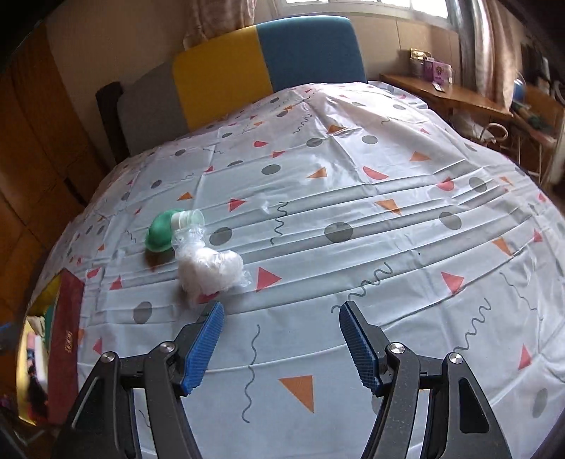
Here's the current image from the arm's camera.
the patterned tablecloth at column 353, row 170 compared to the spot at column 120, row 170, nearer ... The patterned tablecloth at column 353, row 170.
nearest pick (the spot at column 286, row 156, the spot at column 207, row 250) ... The spot at column 207, row 250.
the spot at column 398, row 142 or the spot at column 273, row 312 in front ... The spot at column 273, row 312.
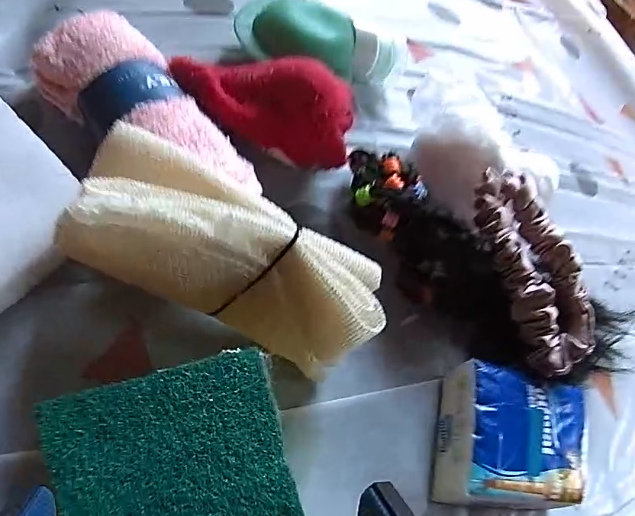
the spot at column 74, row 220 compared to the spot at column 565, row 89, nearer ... The spot at column 74, row 220.
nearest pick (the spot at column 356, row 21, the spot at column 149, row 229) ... The spot at column 149, row 229.
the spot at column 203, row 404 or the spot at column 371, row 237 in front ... The spot at column 203, row 404.
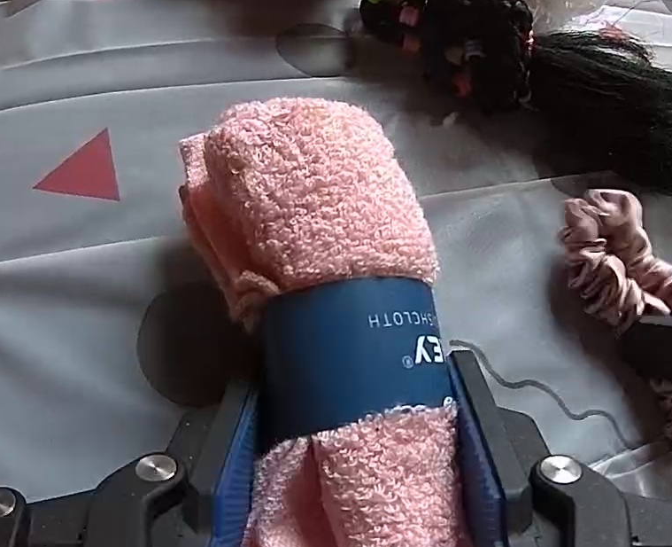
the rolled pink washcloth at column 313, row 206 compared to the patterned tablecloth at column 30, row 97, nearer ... The rolled pink washcloth.
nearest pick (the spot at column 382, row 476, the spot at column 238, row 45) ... The spot at column 382, row 476.
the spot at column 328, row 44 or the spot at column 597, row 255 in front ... The spot at column 597, row 255.
